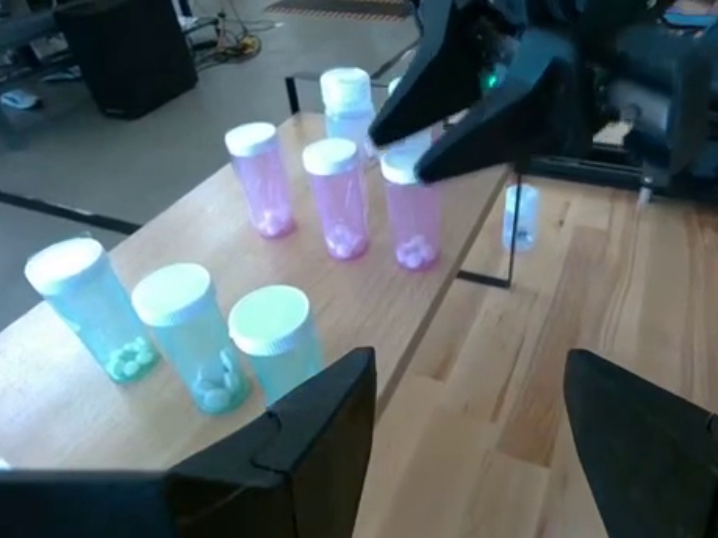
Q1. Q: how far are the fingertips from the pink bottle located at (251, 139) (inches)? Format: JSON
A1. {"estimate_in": 8.3}

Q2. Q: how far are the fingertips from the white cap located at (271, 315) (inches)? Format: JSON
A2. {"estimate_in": 3.3}

